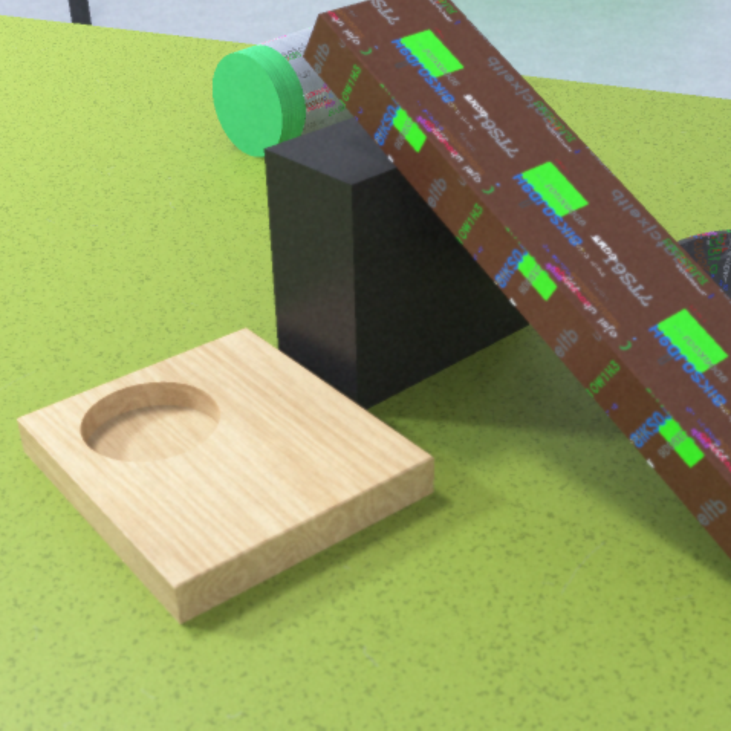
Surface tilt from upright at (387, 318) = 0°
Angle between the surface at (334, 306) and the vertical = 0°
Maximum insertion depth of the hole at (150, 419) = 9 millimeters
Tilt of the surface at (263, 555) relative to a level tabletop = 90°
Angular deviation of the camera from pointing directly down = 58°
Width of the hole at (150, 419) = 42 millimeters
